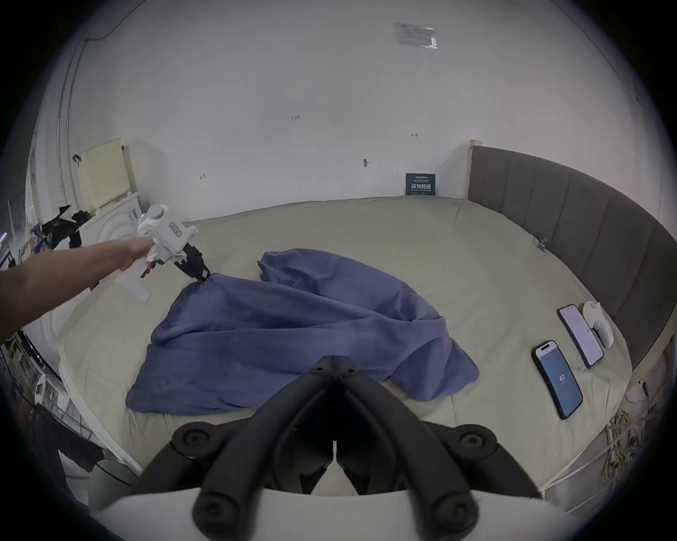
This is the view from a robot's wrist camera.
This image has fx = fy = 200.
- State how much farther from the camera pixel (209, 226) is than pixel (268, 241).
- ~27.5 centimeters.
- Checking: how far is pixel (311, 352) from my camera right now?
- ~24.5 centimeters.
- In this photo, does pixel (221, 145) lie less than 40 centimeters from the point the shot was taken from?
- No.
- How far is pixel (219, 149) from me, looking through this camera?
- ~88.5 centimeters.
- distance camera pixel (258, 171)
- ~96.7 centimeters.
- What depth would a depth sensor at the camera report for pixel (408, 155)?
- ~91.4 centimeters.
